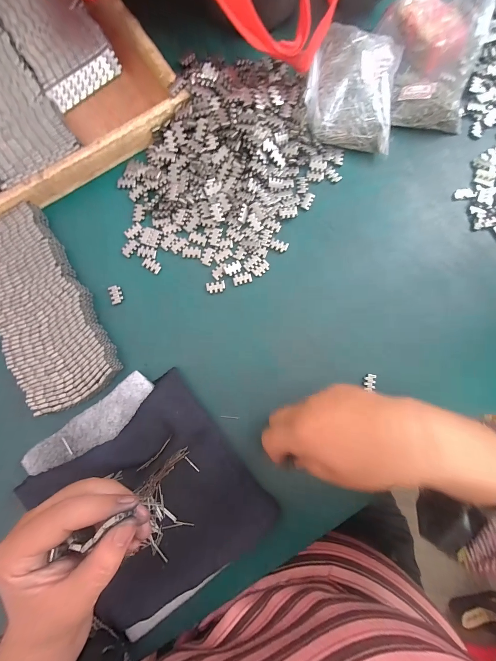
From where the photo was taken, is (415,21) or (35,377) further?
(415,21)

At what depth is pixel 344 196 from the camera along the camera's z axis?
0.295 meters

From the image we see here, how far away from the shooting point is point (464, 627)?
79.2cm

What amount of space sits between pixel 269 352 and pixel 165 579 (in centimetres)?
23.4

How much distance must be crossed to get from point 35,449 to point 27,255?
0.640 feet

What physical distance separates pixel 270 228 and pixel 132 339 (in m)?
0.196

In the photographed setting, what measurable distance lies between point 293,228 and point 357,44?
0.672 feet

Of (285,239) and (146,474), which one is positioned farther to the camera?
(285,239)

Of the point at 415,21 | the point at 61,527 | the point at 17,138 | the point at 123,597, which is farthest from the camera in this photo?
the point at 415,21

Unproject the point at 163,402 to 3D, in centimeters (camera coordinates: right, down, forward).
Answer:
(-8.3, 7.1, 25.2)

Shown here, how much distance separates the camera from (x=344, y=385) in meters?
0.221

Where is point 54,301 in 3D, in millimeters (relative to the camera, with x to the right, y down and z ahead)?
(-195, -29, 256)

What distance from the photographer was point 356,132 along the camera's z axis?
0.284m

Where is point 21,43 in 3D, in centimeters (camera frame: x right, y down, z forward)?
(-24.3, -30.8, 27.2)

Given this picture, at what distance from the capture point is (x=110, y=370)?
25.1 cm

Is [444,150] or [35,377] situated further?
[444,150]

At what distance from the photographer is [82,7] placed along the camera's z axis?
27.8cm

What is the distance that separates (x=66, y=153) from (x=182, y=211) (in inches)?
5.03

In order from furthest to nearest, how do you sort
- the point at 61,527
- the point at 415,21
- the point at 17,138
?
the point at 415,21 → the point at 17,138 → the point at 61,527

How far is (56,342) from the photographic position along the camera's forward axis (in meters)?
0.254

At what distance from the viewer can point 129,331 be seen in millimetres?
275

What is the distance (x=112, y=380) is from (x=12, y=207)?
20.6 cm

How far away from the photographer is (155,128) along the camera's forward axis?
28.0 cm
